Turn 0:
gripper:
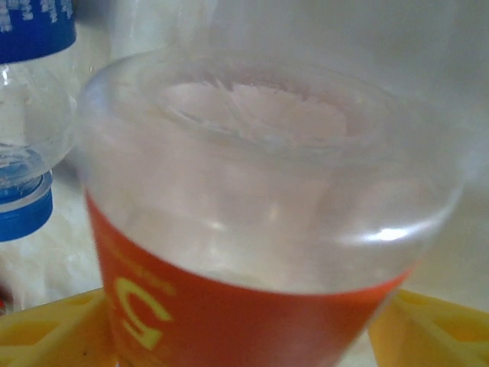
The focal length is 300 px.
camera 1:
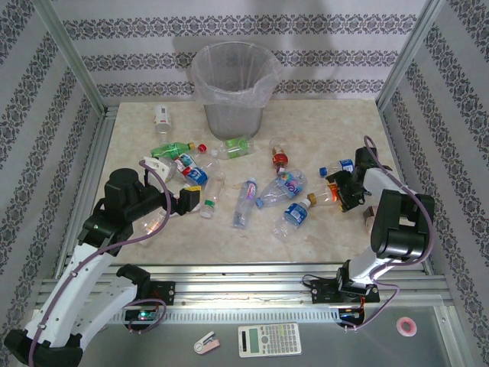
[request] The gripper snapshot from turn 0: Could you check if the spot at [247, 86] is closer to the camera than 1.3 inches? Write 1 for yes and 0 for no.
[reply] 0
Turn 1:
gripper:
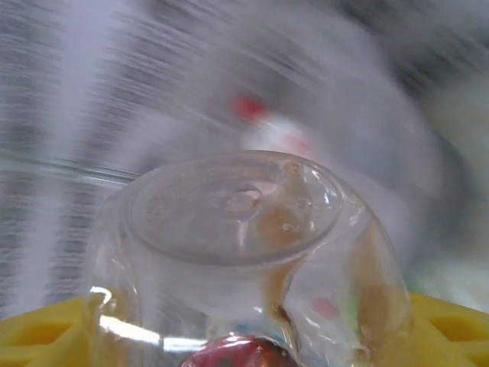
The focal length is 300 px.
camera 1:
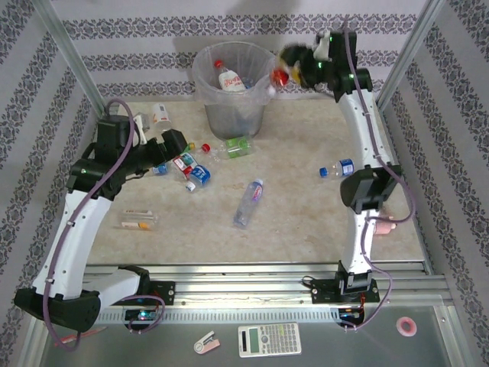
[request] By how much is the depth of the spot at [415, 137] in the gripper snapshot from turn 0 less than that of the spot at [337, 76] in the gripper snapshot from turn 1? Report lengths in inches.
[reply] 9.6
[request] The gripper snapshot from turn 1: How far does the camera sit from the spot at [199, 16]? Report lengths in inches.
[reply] 11.6
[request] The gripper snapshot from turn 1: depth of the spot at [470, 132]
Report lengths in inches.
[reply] 14.1
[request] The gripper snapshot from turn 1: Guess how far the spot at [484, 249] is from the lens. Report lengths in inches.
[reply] 12.8
